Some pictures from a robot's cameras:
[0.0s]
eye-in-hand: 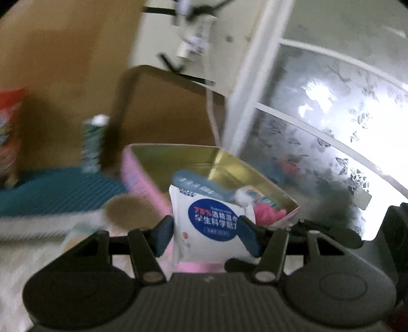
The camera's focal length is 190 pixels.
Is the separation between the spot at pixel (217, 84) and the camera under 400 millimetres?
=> no
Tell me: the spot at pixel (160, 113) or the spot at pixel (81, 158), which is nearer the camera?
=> spot at pixel (81, 158)
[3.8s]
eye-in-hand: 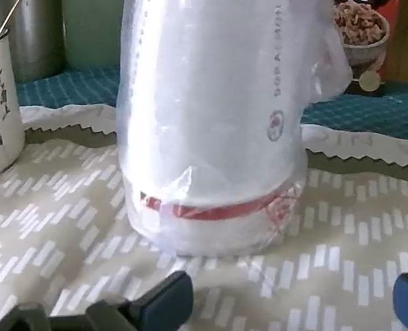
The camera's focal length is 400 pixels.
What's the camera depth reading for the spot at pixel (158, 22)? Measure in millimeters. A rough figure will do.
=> 134
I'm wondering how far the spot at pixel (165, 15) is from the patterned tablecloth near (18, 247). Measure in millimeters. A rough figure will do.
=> 125
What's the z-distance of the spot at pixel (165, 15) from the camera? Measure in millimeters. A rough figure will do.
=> 132
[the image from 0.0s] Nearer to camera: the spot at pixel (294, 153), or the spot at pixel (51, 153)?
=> spot at pixel (51, 153)
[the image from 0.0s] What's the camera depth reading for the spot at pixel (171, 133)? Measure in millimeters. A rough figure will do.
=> 524
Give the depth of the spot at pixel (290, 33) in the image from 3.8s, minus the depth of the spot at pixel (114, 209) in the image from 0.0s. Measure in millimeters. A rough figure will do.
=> -81
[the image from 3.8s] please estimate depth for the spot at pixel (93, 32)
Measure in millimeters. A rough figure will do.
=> 414
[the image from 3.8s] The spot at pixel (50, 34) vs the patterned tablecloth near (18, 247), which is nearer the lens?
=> patterned tablecloth near (18, 247)
